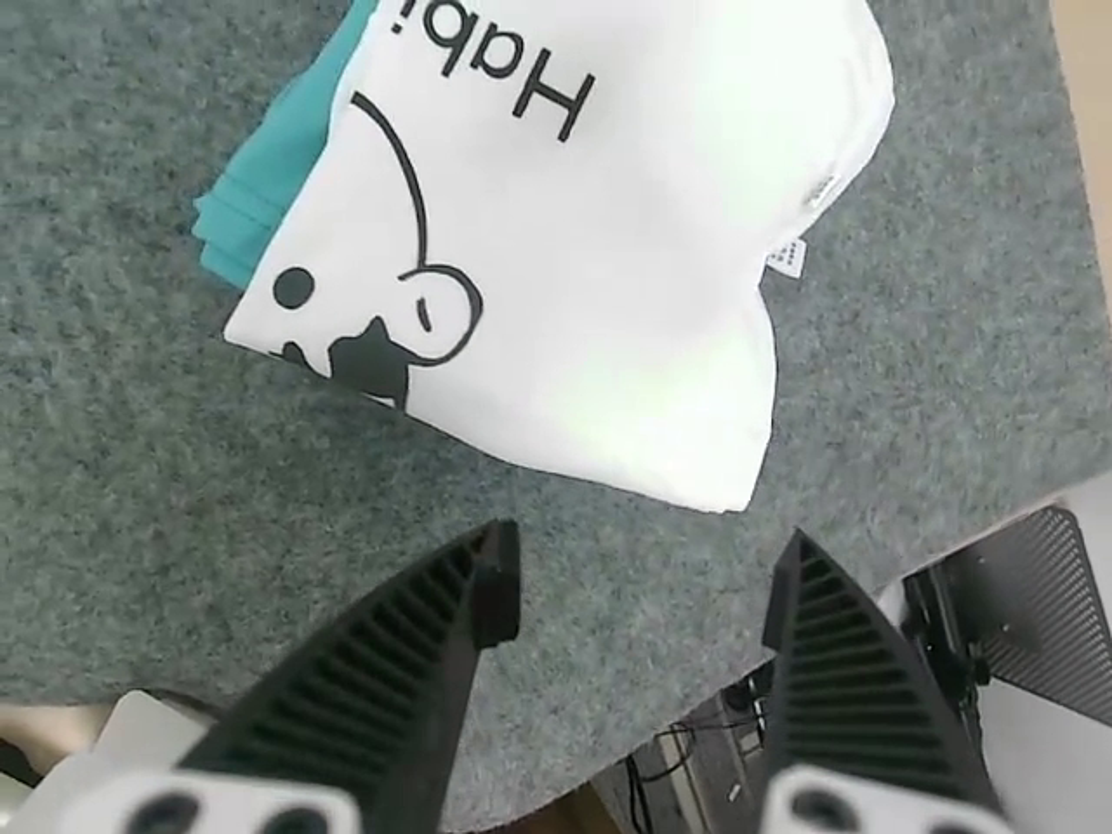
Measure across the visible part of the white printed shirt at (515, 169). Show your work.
Actual size: about 17.6 cm
Endpoints: (287, 85), (795, 272)
Apparent size = sqrt((795 - 287)^2 + (272 - 85)^2) = 541 px
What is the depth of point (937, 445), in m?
0.339
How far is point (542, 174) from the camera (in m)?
0.210
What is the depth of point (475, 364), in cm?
20.3
